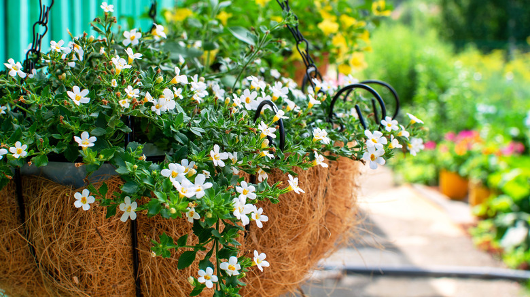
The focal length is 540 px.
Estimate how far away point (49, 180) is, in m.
1.028
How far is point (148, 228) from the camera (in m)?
1.022
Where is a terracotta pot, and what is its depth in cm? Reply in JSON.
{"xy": [452, 185], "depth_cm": 355.7}
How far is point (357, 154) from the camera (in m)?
1.067
